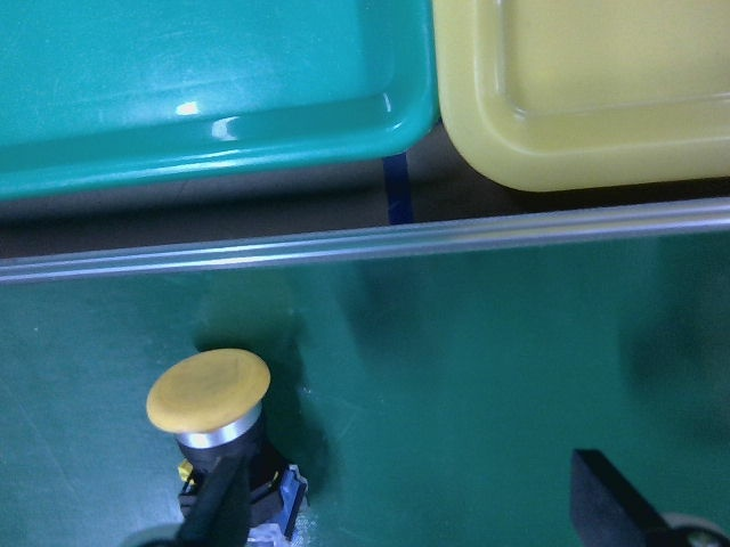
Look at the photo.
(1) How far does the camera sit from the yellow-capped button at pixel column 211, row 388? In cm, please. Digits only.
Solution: 17
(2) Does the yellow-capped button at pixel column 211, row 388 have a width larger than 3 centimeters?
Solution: yes
